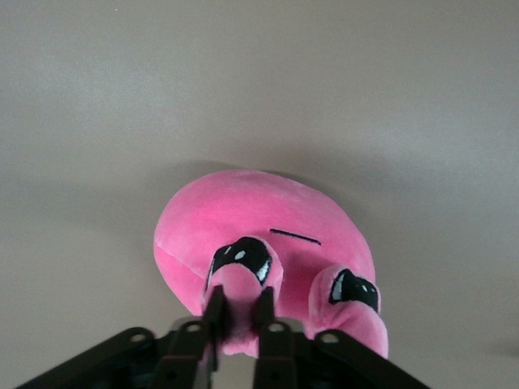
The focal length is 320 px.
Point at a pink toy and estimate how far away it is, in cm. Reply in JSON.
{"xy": [305, 250], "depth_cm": 21.2}
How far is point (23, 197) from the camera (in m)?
0.312
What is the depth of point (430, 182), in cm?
34.0
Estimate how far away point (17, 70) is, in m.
0.287
